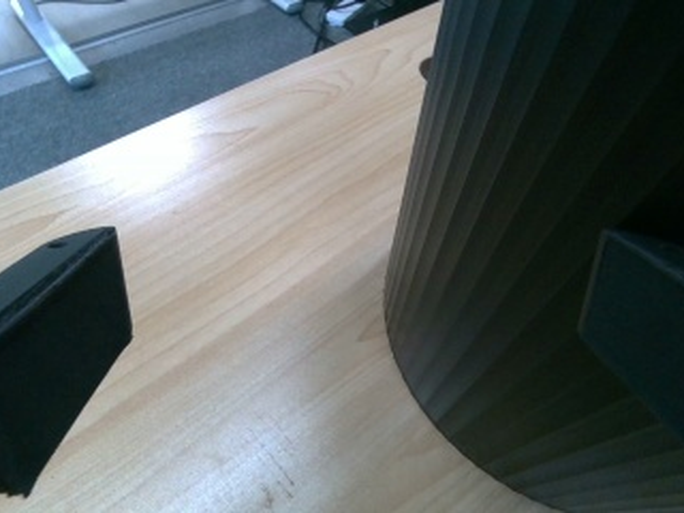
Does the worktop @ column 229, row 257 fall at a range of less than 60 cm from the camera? Yep
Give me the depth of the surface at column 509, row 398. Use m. Approximately 0.167 m
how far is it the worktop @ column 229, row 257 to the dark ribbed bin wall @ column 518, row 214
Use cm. Approximately 18.5 cm
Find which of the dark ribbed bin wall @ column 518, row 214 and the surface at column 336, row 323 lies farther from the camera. The surface at column 336, row 323
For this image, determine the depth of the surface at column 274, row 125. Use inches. Approximately 13.1 in
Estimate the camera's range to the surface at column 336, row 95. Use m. Approximately 0.360 m
